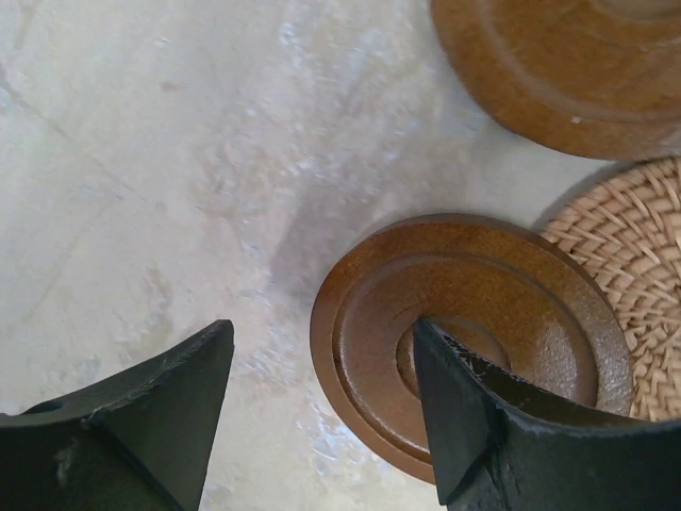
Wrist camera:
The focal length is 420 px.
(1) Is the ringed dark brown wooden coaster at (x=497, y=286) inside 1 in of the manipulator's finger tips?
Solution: no
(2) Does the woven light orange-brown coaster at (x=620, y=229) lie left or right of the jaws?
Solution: right
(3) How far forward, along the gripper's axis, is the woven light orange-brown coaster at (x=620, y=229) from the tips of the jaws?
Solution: 0.3 in
